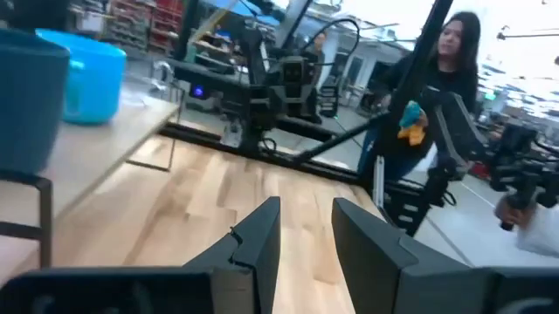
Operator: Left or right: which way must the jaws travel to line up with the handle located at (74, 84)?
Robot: Left.
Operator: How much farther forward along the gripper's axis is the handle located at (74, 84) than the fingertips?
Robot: 24.8 centimetres.
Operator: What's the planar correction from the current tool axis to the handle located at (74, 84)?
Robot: Left 25.9 centimetres, up 2.7 centimetres.
